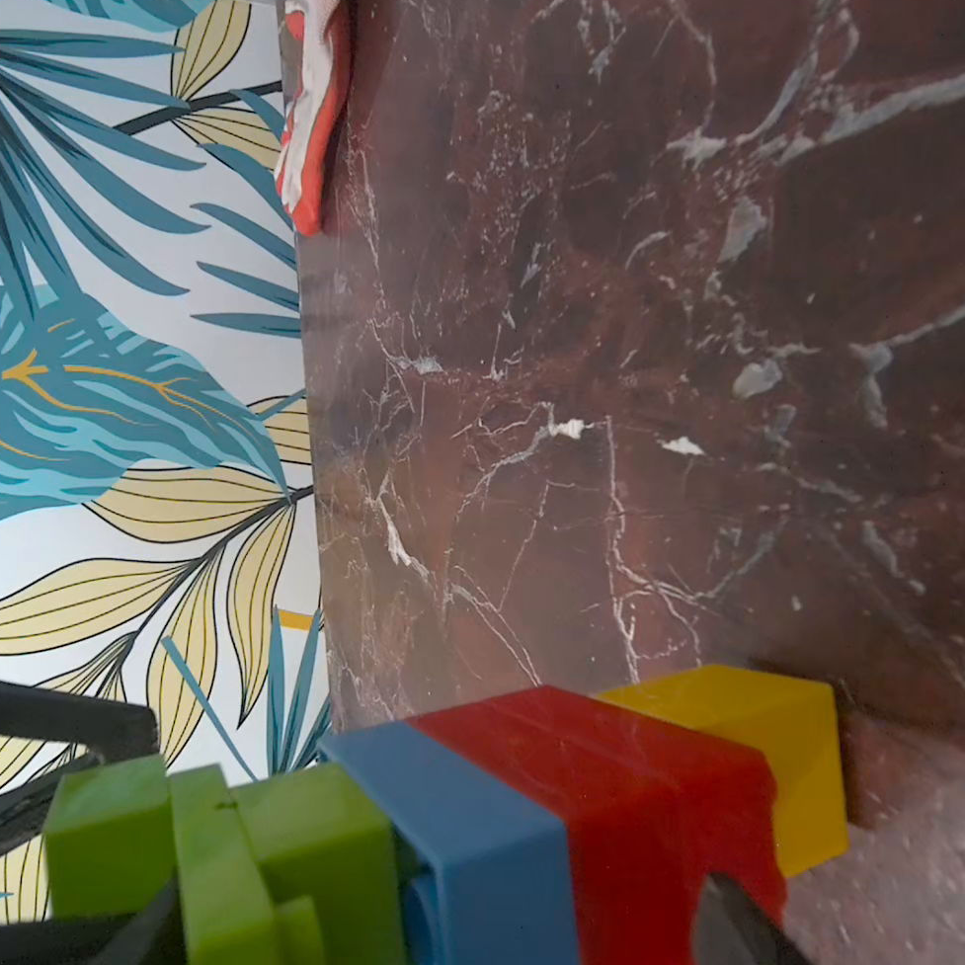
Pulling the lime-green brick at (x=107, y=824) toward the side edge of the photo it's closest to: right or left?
left
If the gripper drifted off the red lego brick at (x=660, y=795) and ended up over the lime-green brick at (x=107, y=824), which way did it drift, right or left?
left
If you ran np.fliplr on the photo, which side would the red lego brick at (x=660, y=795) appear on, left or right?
left
